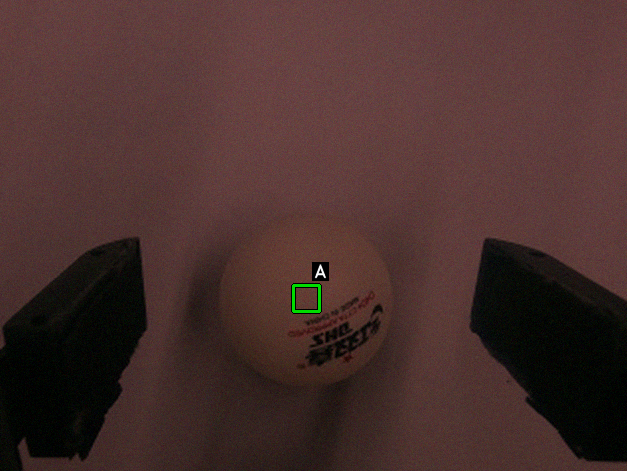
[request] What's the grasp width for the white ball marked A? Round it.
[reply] 4 cm
